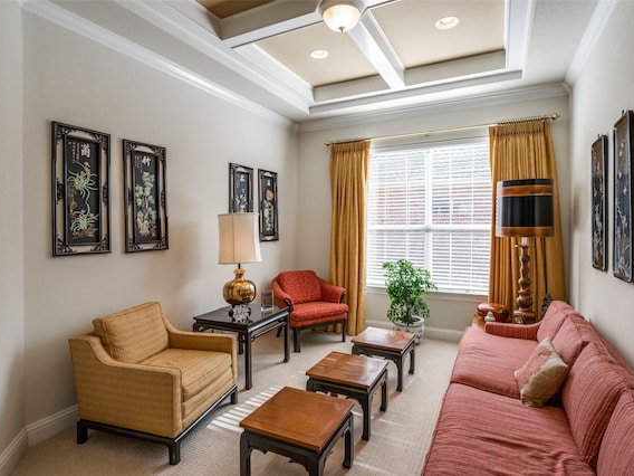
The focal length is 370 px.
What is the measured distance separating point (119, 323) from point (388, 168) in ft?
11.9

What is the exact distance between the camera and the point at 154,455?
7.52 ft

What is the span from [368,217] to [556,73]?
258 cm

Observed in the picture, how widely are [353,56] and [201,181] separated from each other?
1.99 meters

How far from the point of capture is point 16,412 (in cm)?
228

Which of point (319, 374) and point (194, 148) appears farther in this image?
point (194, 148)

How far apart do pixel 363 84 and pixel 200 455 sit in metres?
3.91

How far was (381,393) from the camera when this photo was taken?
2.94m

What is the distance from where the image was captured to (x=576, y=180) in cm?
350

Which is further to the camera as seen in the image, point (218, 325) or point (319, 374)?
point (218, 325)

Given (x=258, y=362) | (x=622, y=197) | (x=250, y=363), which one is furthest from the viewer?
(x=258, y=362)

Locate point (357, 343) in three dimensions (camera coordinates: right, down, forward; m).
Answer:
(0.36, 0.93, 3.23)

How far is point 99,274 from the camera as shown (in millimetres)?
2815

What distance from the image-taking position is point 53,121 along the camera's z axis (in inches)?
98.8

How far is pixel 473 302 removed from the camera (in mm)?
4393

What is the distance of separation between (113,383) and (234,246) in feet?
4.96

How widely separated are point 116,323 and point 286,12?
2534 millimetres

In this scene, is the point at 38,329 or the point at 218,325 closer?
the point at 38,329

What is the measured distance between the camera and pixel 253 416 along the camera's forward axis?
6.44 feet

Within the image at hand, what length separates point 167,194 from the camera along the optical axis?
11.2 feet

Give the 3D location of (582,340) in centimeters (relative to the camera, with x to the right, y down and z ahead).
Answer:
(147, 57, 200)

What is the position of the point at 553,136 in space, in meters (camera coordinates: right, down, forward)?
(2.56, -1.09, 3.92)

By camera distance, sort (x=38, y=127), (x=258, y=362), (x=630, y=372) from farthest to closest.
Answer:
(x=258, y=362) → (x=38, y=127) → (x=630, y=372)
